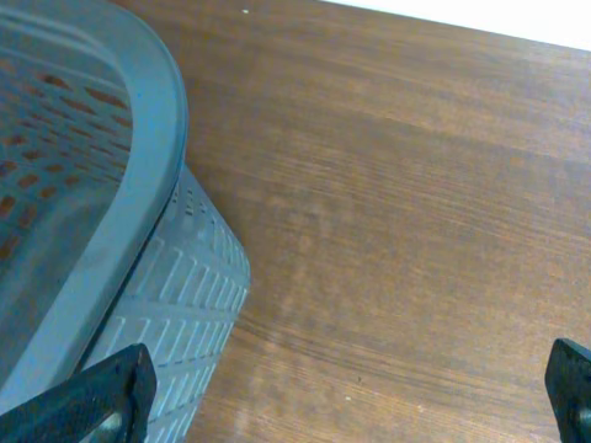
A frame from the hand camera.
would 64 centimetres of forward travel leave the gripper short of the grey perforated plastic basket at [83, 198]
(yes/no)
No
In order to align with the grey perforated plastic basket, should the arm translate left or right?
Left
